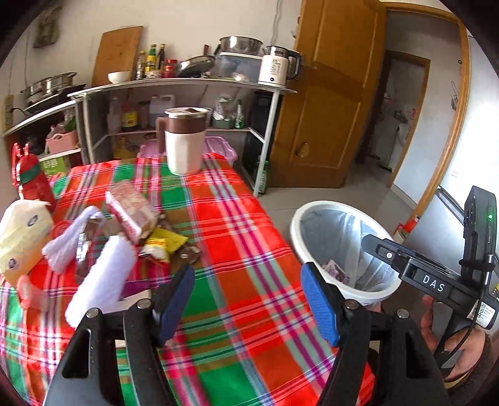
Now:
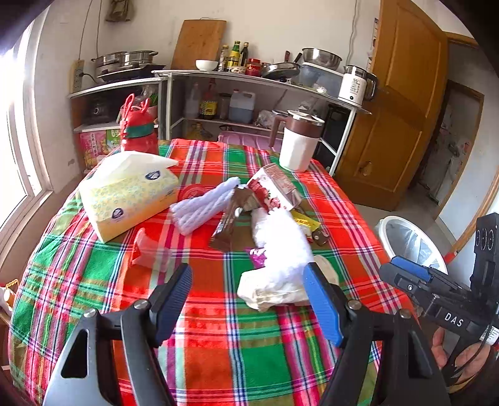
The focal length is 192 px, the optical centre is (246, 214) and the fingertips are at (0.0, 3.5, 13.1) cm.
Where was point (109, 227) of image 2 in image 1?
[12, 275]
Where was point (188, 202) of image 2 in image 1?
[53, 243]
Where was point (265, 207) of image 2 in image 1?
[124, 231]
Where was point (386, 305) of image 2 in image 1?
[287, 332]
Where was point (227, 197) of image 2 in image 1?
[82, 230]
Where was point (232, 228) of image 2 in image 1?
[86, 262]
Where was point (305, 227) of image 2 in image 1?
[156, 249]
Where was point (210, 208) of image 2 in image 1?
[70, 245]
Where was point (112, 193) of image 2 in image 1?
[7, 245]
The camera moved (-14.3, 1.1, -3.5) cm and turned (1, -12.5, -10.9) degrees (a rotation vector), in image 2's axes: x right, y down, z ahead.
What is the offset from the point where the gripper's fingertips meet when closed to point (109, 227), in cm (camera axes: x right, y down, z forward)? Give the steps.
Match in image 1: (12, 275)
Lens distortion: too large to triangulate
Depth by eye ≈ 19.4 cm
Right of the camera ≈ -17.1 cm
Down from the camera ≈ 1.5 cm
From the fingertips = (right, down, depth) - fingertips = (-17.1, 1.5, 19.4) - (0.0, 3.5, 13.1) = (-17.1, -2.0, 6.3) cm
Would the fingertips close on that exact spot? no
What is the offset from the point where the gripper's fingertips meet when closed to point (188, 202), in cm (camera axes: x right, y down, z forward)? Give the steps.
Match in image 1: (53, 243)
Lens distortion: too large to triangulate
Depth by eye ≈ 23.5 cm
Right of the camera ≈ -7.3 cm
Down from the camera ≈ -1.5 cm
From the fingertips = (right, down, depth) - fingertips = (-7.3, -1.5, 23.5) - (0.0, 3.5, 13.1) = (-7.3, -5.0, 10.4) cm
Would the fingertips close on that exact spot? no
